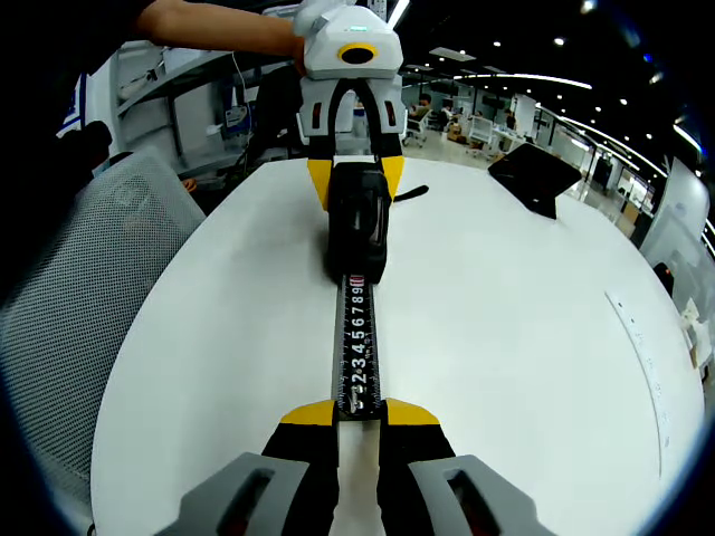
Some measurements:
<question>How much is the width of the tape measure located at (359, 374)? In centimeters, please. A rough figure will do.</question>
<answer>2 cm</answer>
